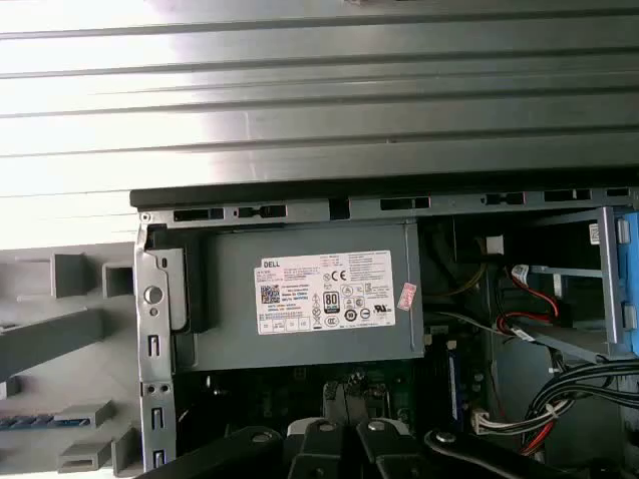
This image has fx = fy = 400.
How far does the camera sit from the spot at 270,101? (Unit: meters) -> roughly 0.386 m
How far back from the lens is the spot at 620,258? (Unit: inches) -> roughly 8.8 in
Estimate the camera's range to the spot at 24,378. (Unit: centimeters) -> roughly 36.3 cm
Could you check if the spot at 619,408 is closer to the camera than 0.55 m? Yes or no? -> yes
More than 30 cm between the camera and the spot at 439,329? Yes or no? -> yes
